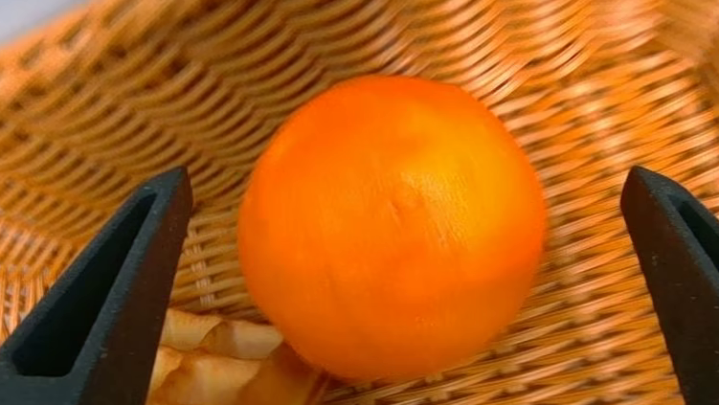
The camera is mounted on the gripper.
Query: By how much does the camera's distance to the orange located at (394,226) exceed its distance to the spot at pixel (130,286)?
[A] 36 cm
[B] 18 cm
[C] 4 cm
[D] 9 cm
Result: [C] 4 cm
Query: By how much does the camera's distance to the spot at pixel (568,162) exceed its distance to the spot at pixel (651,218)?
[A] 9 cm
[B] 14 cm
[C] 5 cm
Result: [A] 9 cm
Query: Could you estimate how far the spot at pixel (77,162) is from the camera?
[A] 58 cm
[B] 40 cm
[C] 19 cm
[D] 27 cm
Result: [C] 19 cm
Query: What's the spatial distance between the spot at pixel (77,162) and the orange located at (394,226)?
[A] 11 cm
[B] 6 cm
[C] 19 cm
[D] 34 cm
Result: [A] 11 cm
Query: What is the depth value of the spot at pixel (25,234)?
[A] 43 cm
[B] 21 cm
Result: [B] 21 cm
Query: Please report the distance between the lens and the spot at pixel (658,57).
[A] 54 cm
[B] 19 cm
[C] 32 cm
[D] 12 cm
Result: [B] 19 cm
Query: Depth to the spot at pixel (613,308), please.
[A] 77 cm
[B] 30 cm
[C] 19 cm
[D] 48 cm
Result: [C] 19 cm
